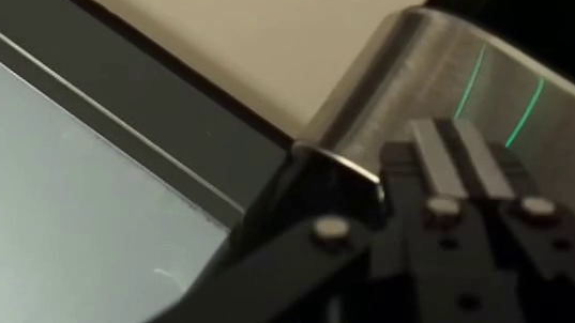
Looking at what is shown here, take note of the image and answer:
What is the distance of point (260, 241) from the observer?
196 millimetres

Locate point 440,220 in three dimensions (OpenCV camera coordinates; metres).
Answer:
(0.025, 0.009, 0.127)

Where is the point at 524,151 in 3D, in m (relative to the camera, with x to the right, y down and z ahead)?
(0.056, -0.003, 0.184)

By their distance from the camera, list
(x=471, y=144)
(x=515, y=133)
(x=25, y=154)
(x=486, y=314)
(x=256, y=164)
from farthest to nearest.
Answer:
(x=25, y=154) → (x=256, y=164) → (x=515, y=133) → (x=471, y=144) → (x=486, y=314)

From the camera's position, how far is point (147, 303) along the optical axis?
627 mm

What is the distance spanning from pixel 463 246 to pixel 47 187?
1.859 feet

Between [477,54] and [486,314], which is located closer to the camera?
[486,314]

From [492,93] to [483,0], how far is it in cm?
8.2

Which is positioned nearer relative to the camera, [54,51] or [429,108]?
[429,108]

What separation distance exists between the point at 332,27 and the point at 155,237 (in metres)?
0.22

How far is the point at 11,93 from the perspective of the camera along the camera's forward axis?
647 mm

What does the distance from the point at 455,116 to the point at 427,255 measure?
0.08 m

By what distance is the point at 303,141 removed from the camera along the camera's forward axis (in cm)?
19.9

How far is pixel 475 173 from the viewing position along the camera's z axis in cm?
14.5

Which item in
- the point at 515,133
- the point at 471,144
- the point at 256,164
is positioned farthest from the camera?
the point at 256,164

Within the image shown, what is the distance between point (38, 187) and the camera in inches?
25.29

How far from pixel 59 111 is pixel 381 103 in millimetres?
491

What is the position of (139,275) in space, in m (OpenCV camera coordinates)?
(-0.116, 0.089, 0.633)

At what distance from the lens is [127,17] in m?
0.59

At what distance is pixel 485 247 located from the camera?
0.12 m

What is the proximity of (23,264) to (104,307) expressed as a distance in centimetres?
7.5

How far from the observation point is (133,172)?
0.64m

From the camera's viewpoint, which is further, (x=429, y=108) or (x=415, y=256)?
(x=429, y=108)
